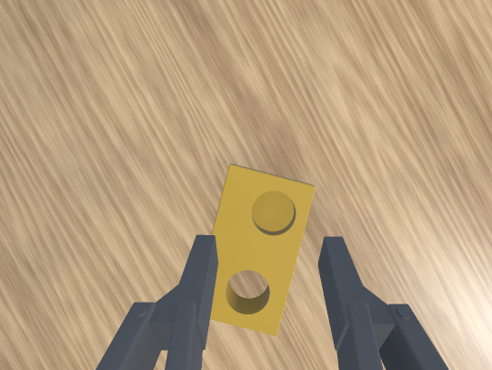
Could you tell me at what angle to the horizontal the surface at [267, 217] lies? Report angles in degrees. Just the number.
0

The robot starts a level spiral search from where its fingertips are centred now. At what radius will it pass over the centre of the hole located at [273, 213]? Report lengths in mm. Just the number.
14

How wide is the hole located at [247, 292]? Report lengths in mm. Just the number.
25

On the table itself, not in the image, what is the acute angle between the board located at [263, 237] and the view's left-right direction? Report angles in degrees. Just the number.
76

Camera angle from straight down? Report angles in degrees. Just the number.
6

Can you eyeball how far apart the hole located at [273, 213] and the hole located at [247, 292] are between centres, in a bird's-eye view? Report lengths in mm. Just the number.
47

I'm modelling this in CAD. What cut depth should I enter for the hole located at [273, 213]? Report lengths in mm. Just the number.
9

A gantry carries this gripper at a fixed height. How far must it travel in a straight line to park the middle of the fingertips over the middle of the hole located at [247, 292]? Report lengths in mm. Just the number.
33

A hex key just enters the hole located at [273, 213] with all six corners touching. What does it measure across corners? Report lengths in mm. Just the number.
25

